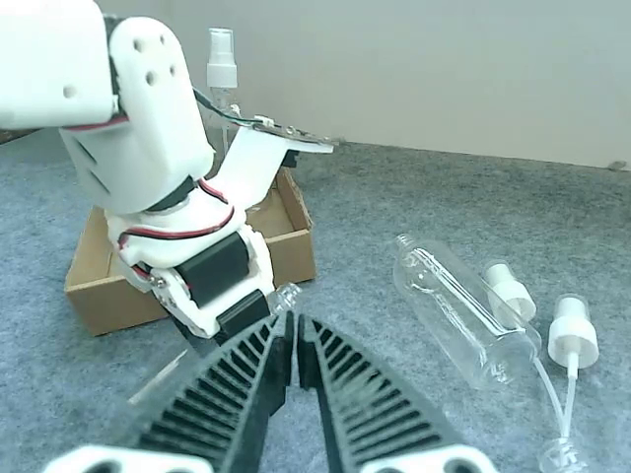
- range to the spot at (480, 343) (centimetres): 25.1
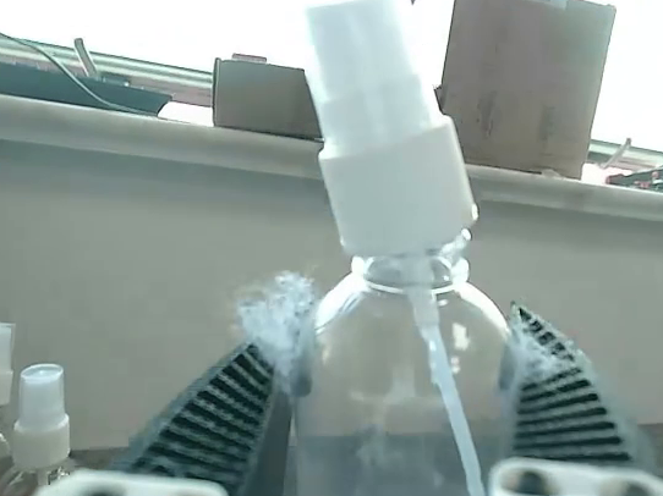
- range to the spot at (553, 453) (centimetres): 8.5
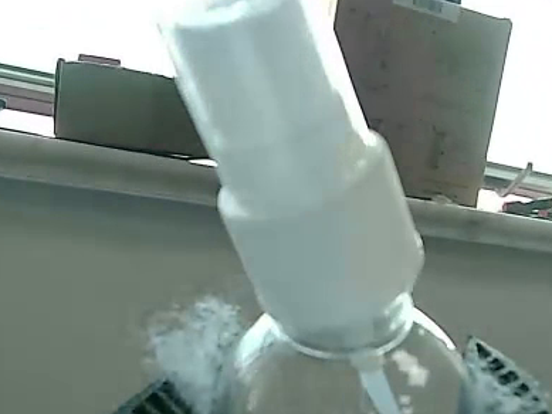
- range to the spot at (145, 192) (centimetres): 44.6
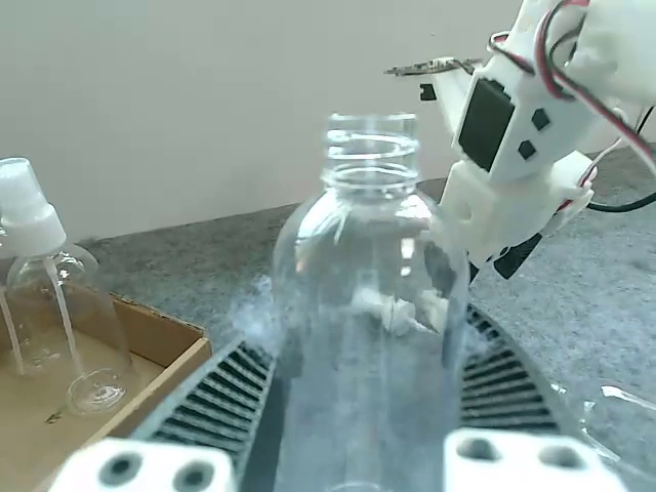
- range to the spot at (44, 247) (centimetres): 21.5
